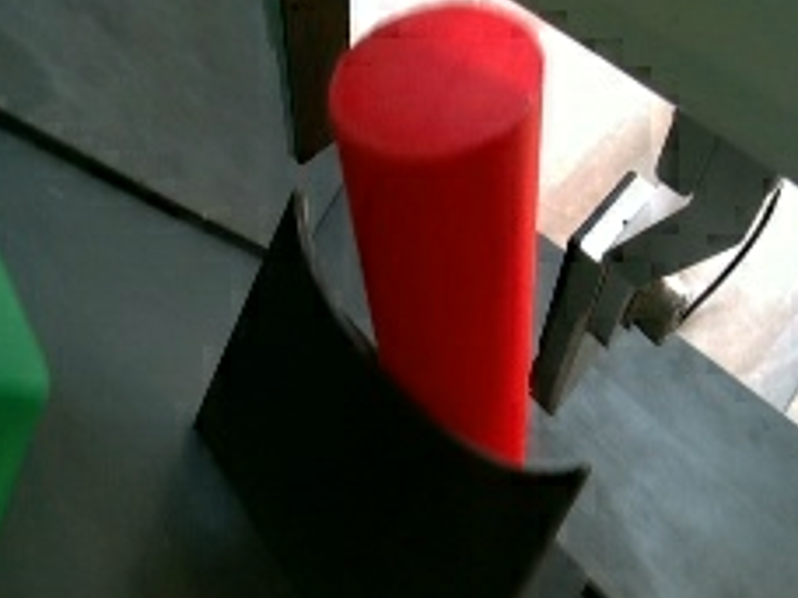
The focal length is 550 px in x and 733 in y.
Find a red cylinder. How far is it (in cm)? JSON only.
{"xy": [435, 113], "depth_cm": 11.7}
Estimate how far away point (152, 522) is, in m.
0.149
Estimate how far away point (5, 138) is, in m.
0.298
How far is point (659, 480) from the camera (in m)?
0.369
